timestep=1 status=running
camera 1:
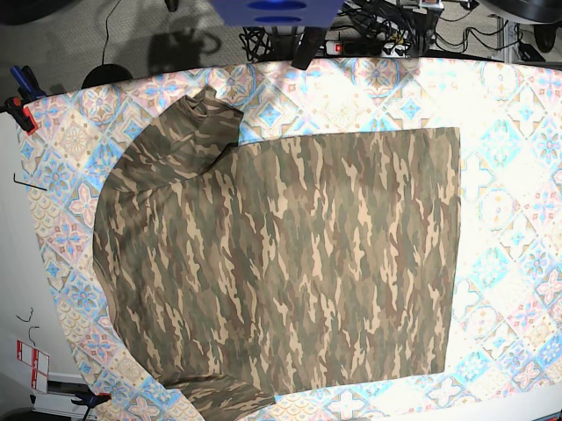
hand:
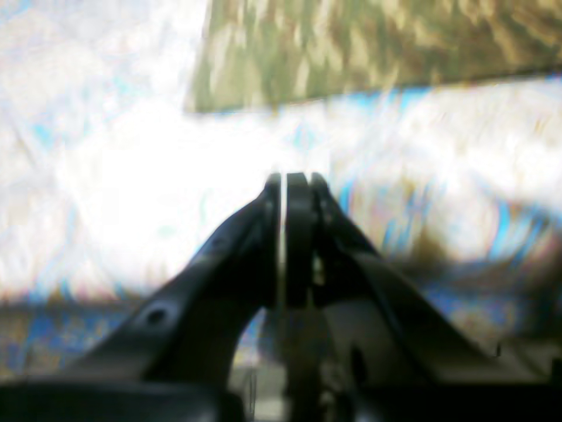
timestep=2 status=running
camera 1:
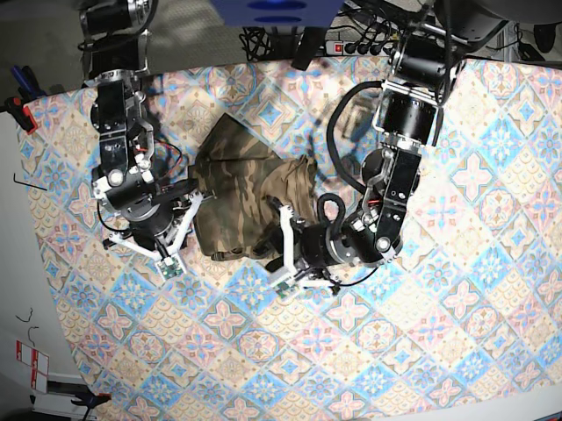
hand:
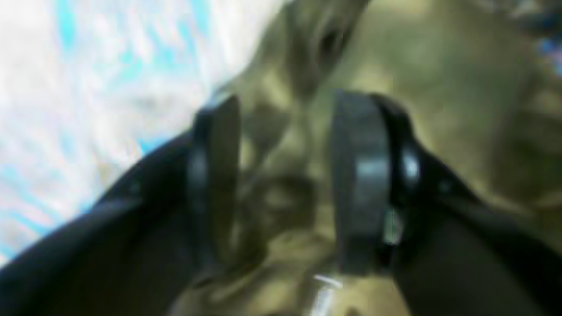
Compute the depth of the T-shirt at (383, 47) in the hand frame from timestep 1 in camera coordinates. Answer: 28.5 centimeters.
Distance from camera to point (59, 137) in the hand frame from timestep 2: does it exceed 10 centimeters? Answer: Yes.
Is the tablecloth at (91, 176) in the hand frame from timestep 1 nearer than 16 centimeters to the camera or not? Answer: No.
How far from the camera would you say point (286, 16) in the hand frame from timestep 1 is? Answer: 34.3 centimeters.
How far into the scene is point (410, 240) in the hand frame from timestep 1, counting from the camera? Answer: 17.4 centimeters.
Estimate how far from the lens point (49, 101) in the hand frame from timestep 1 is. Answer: 30.5 centimeters.
